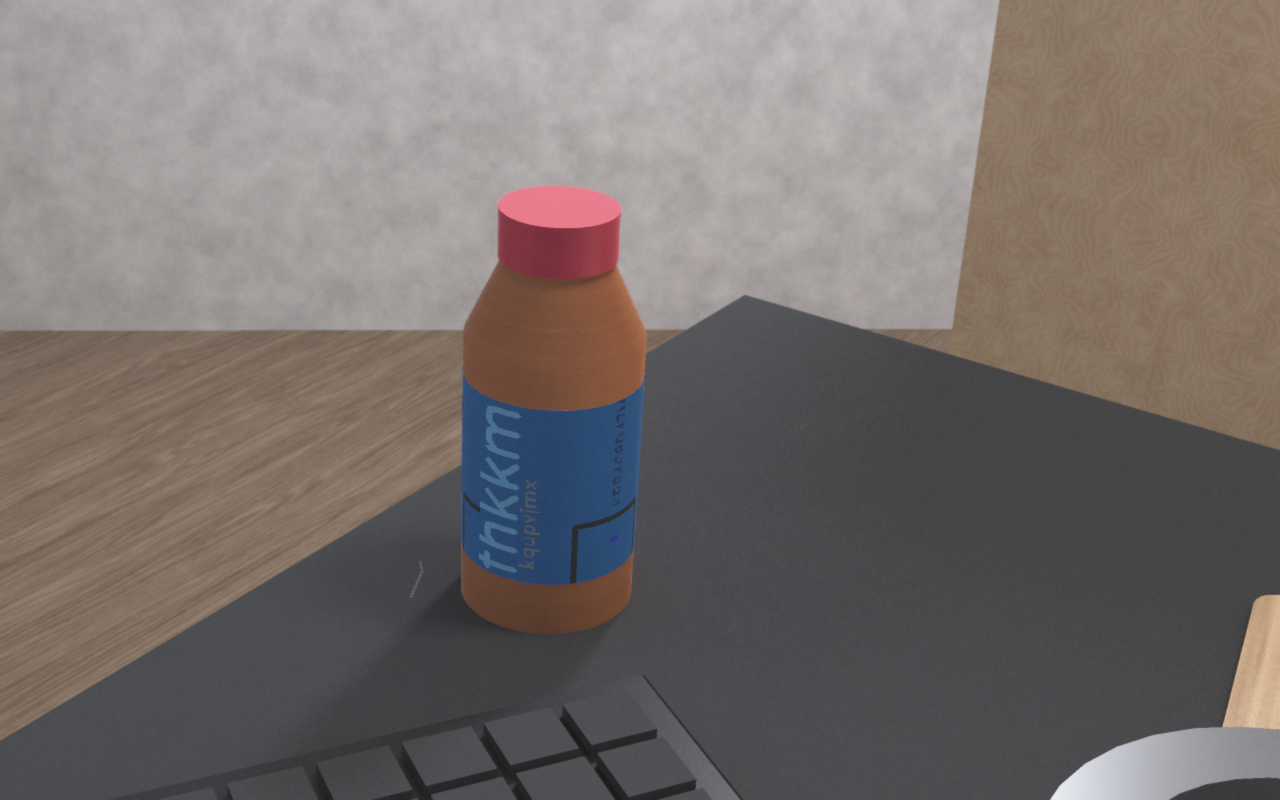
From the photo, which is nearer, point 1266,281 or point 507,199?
point 507,199

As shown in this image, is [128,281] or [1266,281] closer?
[1266,281]

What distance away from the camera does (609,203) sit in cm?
43.3

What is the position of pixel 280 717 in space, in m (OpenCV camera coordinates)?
(-0.086, 0.076, 0.418)

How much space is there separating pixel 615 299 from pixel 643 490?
4.34 inches

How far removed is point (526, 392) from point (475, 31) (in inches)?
87.95

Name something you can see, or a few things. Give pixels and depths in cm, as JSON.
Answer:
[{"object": "bottle", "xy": [551, 418], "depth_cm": 42.8}]

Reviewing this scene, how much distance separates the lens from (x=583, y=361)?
0.42m

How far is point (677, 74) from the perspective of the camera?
104.36 inches

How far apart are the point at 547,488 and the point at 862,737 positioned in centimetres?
9.8

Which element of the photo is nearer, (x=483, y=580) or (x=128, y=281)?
(x=483, y=580)

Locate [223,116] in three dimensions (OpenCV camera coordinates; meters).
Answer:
(-0.614, -0.418, 2.593)

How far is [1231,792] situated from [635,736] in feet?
0.41

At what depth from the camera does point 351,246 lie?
2.71 m

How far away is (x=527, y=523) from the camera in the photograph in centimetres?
44.2

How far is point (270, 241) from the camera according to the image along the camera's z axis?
8.817 ft

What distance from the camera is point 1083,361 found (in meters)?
0.88

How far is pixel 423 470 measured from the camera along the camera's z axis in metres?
2.37
